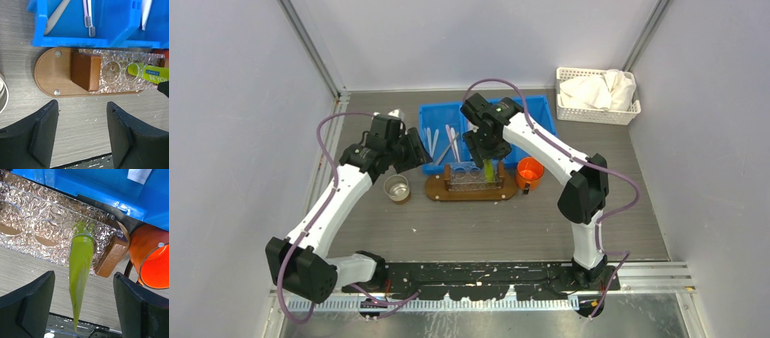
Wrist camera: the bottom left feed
**fingers to the yellow-green toothpaste tube near (80, 264) how far
[centimetres]**
1.3 centimeters in a straight line.

